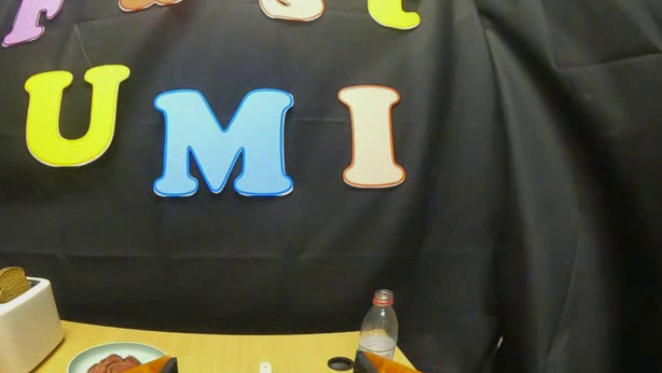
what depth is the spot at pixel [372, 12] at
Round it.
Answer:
93 cm
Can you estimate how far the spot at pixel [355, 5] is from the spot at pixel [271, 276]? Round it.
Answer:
92 cm
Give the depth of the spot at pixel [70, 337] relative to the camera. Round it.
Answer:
53 cm
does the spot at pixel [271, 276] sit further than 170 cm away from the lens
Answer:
No
